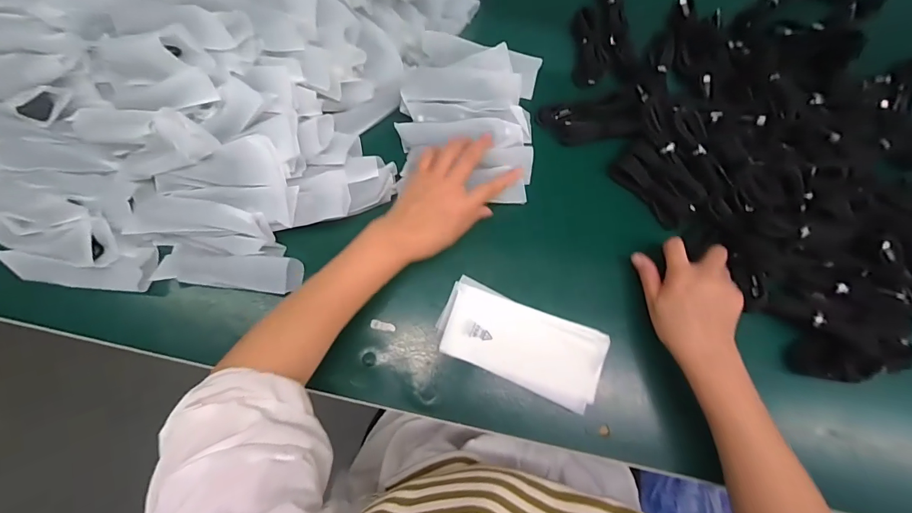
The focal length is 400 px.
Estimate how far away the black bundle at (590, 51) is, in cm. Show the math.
Edge pixels: (589, 6), (589, 86)
Actual size ≈ 10.8 cm
Size in pixels = 86 − 6 = 80 px
Distance from the camera = focal length × actual size ÷ size in pixels = 400 × 10.8 ÷ 80 = 54.0 cm
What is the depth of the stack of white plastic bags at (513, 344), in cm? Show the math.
Edge pixels: (442, 311), (599, 378)
Actual size ≈ 19.4 cm
Size in pixels = √((599 − 442)² + (378 − 311)²) = 171 px
Distance from the camera = focal length × actual size ÷ size in pixels = 400 × 19.4 ÷ 171 = 45.4 cm
